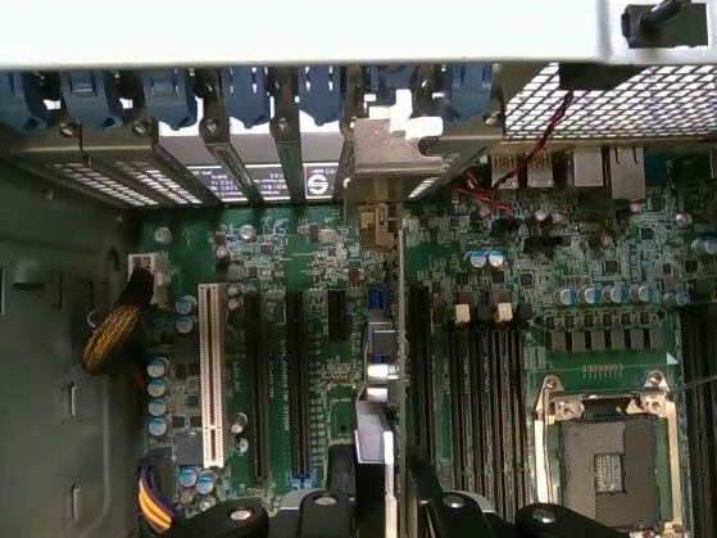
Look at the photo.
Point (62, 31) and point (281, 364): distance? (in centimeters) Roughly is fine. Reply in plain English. The estimated distance from point (281, 364) to point (62, 31) is 18 cm.
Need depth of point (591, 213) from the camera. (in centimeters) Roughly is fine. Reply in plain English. Point (591, 213) sits 27 cm from the camera.
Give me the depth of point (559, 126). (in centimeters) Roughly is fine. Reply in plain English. The camera is separated from point (559, 126) by 21 cm.
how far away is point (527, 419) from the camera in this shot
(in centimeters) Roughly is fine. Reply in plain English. The depth of point (527, 419) is 26 cm.
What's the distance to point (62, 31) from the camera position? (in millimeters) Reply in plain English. Seen from the camera, point (62, 31) lies at a depth of 98 mm.
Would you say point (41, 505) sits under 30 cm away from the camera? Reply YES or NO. YES
